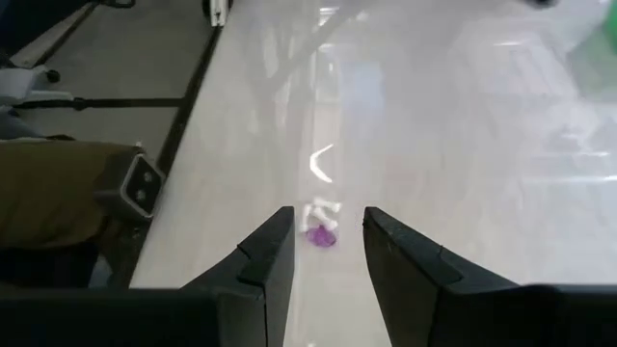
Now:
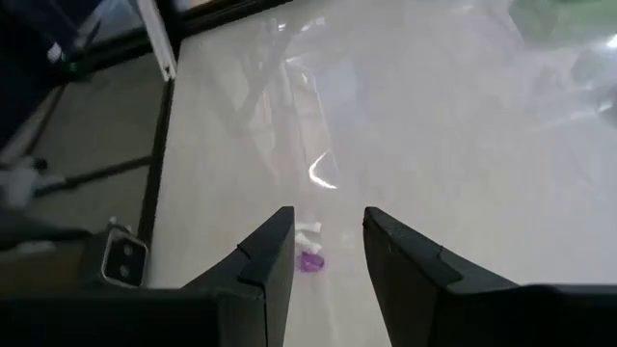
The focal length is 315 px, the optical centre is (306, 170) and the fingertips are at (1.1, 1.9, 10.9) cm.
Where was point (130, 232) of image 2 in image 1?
[151, 160]
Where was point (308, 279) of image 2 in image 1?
[319, 255]
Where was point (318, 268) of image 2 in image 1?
[330, 245]
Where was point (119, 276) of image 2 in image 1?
[135, 198]
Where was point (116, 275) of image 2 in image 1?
[132, 196]
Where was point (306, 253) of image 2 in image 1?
[322, 227]
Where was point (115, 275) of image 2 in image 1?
[132, 196]
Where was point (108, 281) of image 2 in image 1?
[124, 200]
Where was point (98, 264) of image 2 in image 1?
[119, 182]
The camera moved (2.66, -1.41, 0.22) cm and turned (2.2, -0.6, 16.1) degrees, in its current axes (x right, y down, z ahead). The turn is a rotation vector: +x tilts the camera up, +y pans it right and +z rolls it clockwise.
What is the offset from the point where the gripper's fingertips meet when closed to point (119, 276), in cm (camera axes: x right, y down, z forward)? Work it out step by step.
Same point in image 1: (135, 198)
Lens distortion: small
Without the rotation = (135, 198) rotated by (-2.2, 0.6, -16.1) degrees = (154, 256)
Parallax in x = 154 − 119 = 35 px
Pixels from centre = 154 − 306 = -152 px
Depth = (focal length × move right − pixels from centre × move ahead) / parallax = (315 × 2.66 − (-152) × 0.22) / 35 = (837.9 − (-33.44)) / 35 = 871.34 / 35 = 24.9 cm
Right of the camera ≈ -15.1 cm
Down from the camera ≈ 8.5 cm
Offset = (right, down, depth) − fingertips = (-15.1, 8.5, 24.9) − (1.1, 1.9, 10.9) = (-16.2, 6.6, 14.0) cm
If I closed now, would that point be between the fingertips? no
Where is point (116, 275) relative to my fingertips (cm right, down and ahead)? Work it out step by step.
Same point in image 1: (132, 196)
Lens distortion: small
Without the rotation = (132, 196) rotated by (-2.2, 0.6, -16.1) degrees = (151, 255)
Parallax in x = 151 − 116 = 35 px
Pixels from centre = 151 − 306 = -155 px
Depth = (focal length × move right − pixels from centre × move ahead) / parallax = (315 × 2.66 − (-155) × 0.22) / 35 = (837.9 − (-34.1)) / 35 = 872 / 35 = 24.9 cm
Right of the camera ≈ -15.3 cm
Down from the camera ≈ 8.4 cm
Offset = (right, down, depth) − fingertips = (-15.3, 8.4, 24.9) − (1.1, 1.9, 10.9) = (-16.4, 6.5, 14.0) cm
If I closed now, would that point be between the fingertips? no
